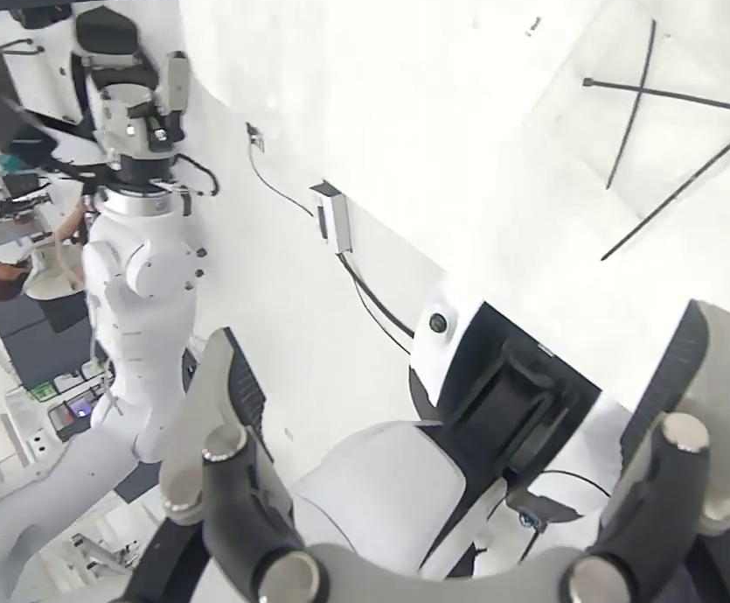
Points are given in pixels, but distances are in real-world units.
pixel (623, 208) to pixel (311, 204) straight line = 1.797 meters
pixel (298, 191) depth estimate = 1.990 meters
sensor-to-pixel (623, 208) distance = 0.233 meters
